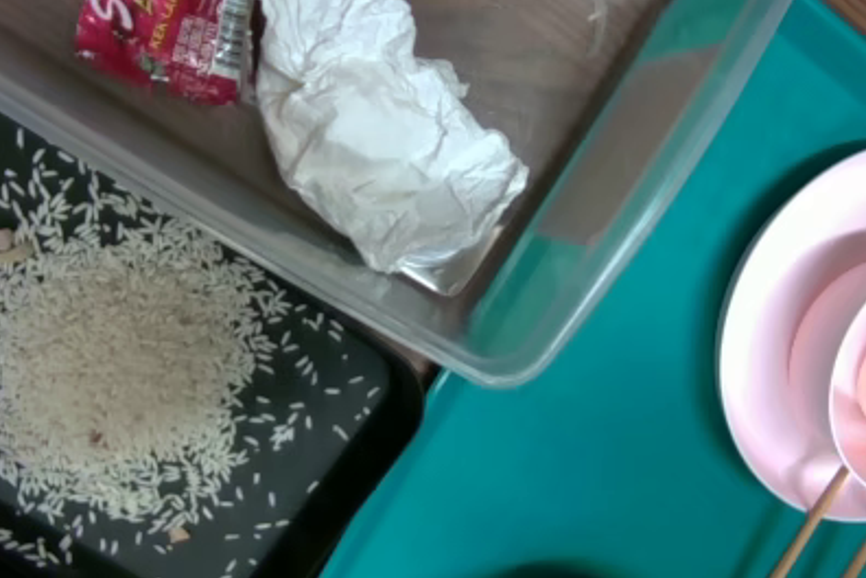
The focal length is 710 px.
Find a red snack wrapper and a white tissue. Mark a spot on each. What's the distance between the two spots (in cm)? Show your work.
Red snack wrapper: pixel (162, 22), depth: about 25.6 cm
White tissue: pixel (394, 165), depth: about 25.5 cm
Gap in the image plane: about 9.9 cm
Depth gap = 25.6 - 25.5 = 0.1 cm
Distance = sqrt(gap in the image plane^2 + depth gap^2) = sqrt(9.9^2 + 0.1^2) = 9.9 cm
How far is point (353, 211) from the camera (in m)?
0.265
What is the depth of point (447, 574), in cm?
34.9
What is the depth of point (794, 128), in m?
0.325
